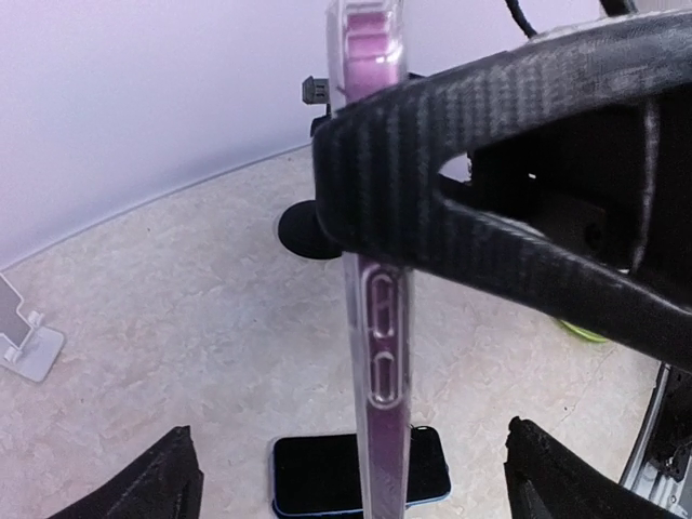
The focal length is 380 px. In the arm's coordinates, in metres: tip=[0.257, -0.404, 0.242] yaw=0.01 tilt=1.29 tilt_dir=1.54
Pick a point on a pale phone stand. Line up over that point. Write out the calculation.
Pale phone stand: pixel (29, 346)
Spot straight below the gripper: (352, 449)
Gap right in the image ≈ -0.335 m
Gap up in the image ≈ 0.139 m
Image right, in the arm's axes = (cos(yaw), sin(yaw)) = (cos(0.01), sin(0.01)) = (1.000, 0.010)
Image up, in the arm's axes = (-sin(yaw), cos(yaw)) = (-0.010, 1.000)
Move = gap right × image right + gap up × image up = -0.335 × (1.000, 0.010) + 0.139 × (-0.010, 1.000) = (-0.336, 0.136) m
New position = tip + move = (0.257, -0.404) + (-0.336, 0.136) = (-0.079, -0.268) m
Distance to move = √((-0.336)² + 0.136²) = 0.362 m
Already lined up (within 0.02 m)? 0.362 ≥ 0.02, so no
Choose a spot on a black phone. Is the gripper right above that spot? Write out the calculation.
Black phone: pixel (314, 467)
Spot straight below the gripper: (352, 449)
Gap right in the image ≈ -0.005 m
Gap up in the image ≈ 0.060 m, ignoring height (the point only appears below the landing spot because of the viewpoint)
Image right, in the arm's axes = (cos(yaw), sin(yaw)) = (cos(0.01), sin(0.01)) = (1.000, 0.010)
Image up, in the arm's axes = (-sin(yaw), cos(yaw)) = (-0.010, 1.000)
Move = gap right × image right + gap up × image up = -0.005 × (1.000, 0.010) + 0.060 × (-0.010, 1.000) = (-0.006, 0.060) m
New position = tip + move = (0.257, -0.404) + (-0.006, 0.060) = (0.251, -0.344) m
Distance to move = √((-0.006)² + 0.060²) = 0.060 m
Lined up (within 0.02 m)? 0.060 ≥ 0.02, so no
